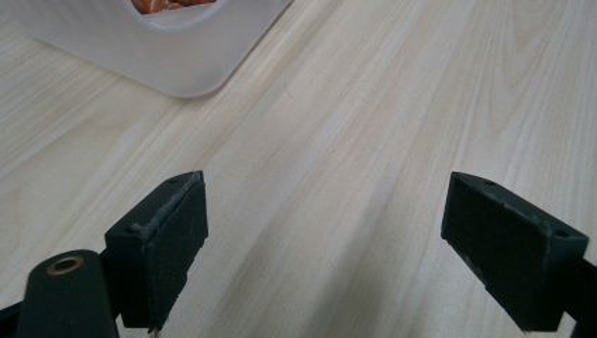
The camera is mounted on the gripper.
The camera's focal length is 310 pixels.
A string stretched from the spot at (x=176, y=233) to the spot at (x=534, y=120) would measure 7.5 in.
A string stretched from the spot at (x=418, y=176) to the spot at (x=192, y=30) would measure 4.7 in.
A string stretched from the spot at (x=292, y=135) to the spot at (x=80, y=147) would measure 4.1 in.
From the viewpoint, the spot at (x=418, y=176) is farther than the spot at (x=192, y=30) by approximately 1.1 in.
